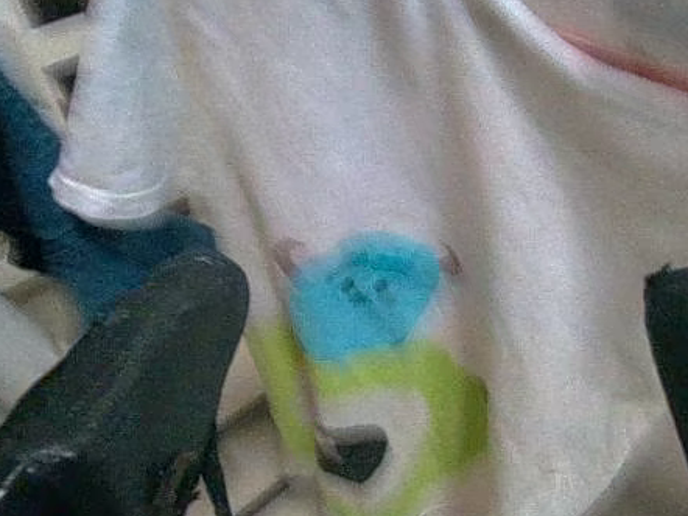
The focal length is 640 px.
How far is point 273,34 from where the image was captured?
1.028 feet

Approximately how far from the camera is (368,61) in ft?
1.020

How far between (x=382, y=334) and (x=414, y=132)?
0.457ft

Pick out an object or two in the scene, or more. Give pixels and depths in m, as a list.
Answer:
- printed shirt (405, 257): 0.369 m

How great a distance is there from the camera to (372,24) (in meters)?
0.297

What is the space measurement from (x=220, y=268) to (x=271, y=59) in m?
0.250

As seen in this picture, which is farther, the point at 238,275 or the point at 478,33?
the point at 478,33

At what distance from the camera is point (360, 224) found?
1.188 ft

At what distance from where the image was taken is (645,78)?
245mm

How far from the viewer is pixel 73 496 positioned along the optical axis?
0.063 metres

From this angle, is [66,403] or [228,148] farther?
[228,148]

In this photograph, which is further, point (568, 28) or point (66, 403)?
point (568, 28)

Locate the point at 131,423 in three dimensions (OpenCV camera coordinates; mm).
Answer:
(-22, 17, 69)

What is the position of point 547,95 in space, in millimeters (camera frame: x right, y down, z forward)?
(89, -72, 271)

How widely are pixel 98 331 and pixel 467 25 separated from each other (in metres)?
0.240

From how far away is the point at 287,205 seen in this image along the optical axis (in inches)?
14.28

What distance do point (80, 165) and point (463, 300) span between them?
228 millimetres

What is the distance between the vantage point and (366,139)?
1.101ft
